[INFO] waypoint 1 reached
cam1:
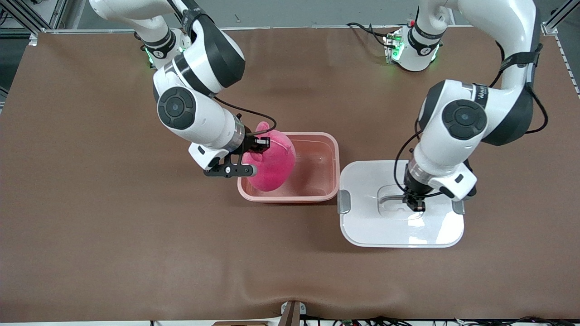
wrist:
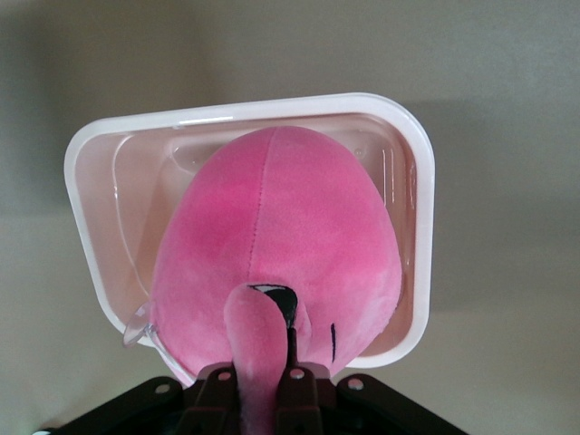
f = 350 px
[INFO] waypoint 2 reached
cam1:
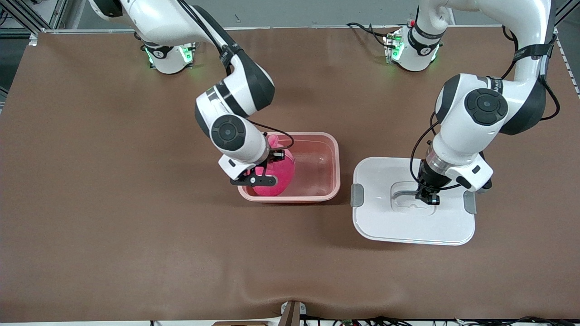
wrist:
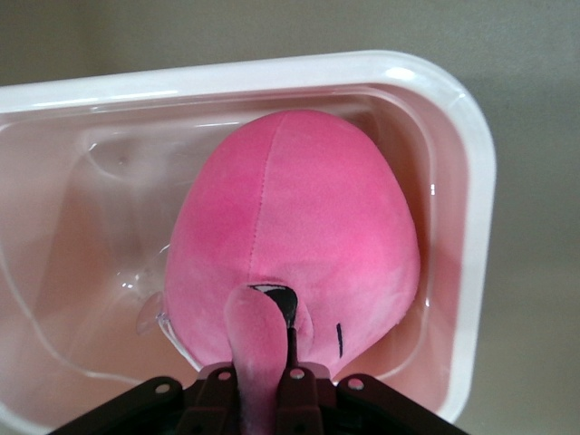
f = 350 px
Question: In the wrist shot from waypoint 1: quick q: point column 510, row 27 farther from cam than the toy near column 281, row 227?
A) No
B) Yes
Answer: B

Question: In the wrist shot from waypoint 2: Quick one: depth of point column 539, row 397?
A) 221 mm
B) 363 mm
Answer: B

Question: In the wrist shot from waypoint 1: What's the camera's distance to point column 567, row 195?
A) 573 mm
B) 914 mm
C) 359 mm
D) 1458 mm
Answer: C

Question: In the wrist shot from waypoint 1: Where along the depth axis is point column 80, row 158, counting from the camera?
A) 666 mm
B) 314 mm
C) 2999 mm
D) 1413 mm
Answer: B

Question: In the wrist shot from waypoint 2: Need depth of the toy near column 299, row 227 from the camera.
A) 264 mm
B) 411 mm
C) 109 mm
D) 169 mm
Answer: D

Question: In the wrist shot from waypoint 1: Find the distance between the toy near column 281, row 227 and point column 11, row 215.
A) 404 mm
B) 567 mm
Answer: B

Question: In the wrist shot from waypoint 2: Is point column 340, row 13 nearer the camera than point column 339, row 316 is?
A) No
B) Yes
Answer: A

